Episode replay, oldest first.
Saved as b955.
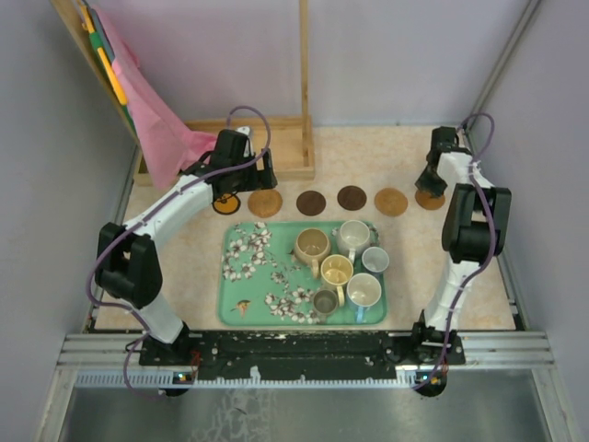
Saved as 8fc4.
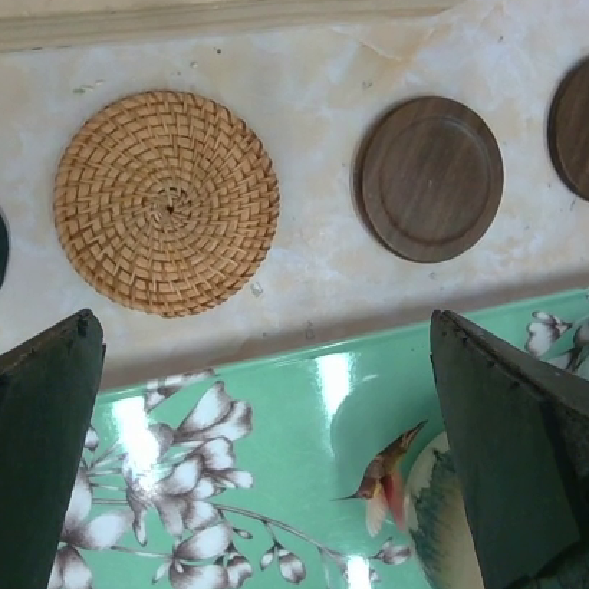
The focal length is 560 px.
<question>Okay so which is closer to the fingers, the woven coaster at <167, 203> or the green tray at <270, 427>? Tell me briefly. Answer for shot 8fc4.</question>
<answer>Nearer: the woven coaster</answer>
